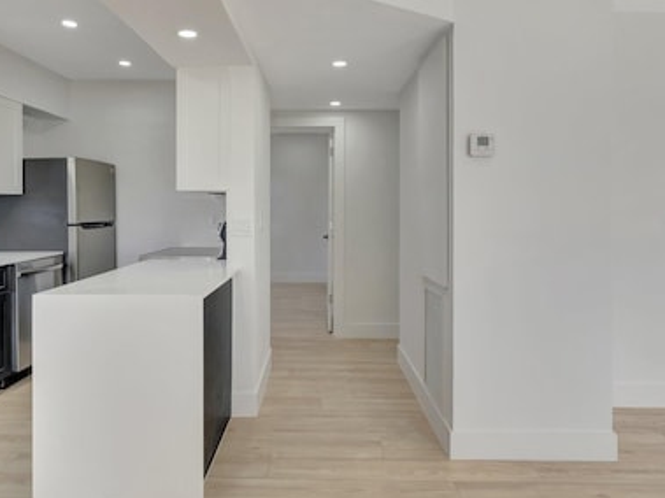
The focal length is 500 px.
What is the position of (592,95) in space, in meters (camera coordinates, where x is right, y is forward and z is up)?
(1.35, 2.61, 0.81)

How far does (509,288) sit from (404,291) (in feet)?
4.90

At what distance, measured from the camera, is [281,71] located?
11.4 ft

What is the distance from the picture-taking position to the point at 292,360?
437 centimetres

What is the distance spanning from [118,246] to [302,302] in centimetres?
286

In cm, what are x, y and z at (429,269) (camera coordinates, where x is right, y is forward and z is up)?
(61, 324, -12)

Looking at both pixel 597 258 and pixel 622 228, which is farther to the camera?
pixel 622 228

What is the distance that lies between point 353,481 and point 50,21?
341 centimetres

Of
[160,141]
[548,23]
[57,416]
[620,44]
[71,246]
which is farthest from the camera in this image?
[160,141]

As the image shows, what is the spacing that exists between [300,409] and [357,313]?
6.36ft

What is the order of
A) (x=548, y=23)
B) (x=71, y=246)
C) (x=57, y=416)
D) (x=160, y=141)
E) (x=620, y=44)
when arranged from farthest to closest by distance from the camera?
1. (x=160, y=141)
2. (x=71, y=246)
3. (x=620, y=44)
4. (x=548, y=23)
5. (x=57, y=416)

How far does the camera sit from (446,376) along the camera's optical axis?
2.84m

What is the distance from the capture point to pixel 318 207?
898 cm

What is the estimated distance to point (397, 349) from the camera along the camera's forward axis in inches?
182

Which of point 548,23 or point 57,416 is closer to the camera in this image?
point 57,416

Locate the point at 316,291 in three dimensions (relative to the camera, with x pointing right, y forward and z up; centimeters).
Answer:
(-26, 796, -67)

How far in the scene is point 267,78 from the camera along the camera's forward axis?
3657mm

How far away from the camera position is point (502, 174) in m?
2.64

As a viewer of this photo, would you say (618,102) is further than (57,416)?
Yes

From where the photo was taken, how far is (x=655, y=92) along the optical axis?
3244 millimetres

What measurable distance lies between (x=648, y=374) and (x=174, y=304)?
3051 millimetres

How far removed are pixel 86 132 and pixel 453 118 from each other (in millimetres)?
3857

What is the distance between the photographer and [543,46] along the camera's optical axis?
2.59 meters
